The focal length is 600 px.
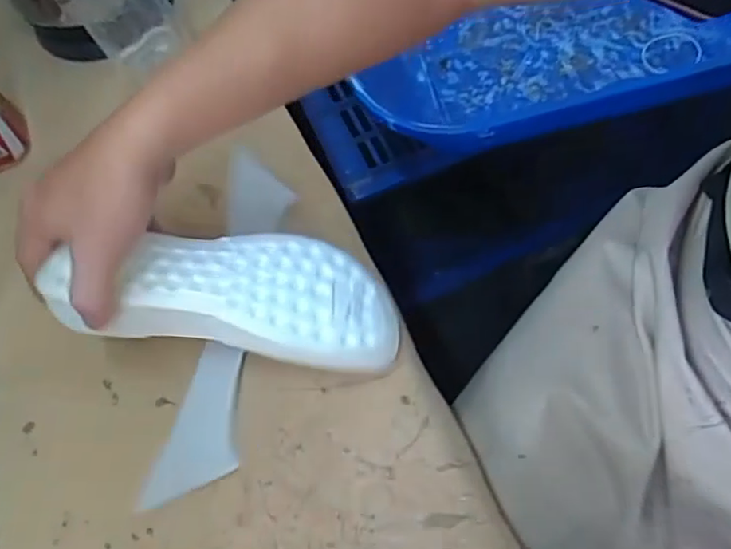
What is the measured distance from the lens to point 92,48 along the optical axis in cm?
56.8

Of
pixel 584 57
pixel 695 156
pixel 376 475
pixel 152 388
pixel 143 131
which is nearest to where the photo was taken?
pixel 143 131

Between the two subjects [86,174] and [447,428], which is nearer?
[86,174]

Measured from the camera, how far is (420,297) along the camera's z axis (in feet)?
3.904

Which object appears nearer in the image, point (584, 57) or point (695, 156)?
point (584, 57)

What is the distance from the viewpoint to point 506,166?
105.0 centimetres

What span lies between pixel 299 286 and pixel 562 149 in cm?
75.4

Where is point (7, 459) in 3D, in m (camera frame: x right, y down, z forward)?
(-0.262, 0.135, 0.452)

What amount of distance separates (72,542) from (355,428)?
21.0 centimetres

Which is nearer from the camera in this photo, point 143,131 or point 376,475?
point 143,131

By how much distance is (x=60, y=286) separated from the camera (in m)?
0.395

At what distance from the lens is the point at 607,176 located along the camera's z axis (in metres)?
1.078

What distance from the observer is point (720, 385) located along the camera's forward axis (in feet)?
1.431

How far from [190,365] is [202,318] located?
67mm

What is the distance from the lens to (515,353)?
52.5cm

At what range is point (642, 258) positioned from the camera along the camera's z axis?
478 millimetres

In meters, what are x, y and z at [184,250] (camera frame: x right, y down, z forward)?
(-0.127, -0.017, 0.428)

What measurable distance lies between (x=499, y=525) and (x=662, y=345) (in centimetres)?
18.9

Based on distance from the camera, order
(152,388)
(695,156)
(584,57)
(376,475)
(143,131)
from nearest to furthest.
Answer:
(143,131)
(376,475)
(152,388)
(584,57)
(695,156)

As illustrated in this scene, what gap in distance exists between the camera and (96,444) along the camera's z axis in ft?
1.481

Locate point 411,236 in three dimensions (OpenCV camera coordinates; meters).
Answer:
(0.088, -0.071, 1.128)

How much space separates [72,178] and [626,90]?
0.680 meters

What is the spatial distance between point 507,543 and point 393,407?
115 millimetres
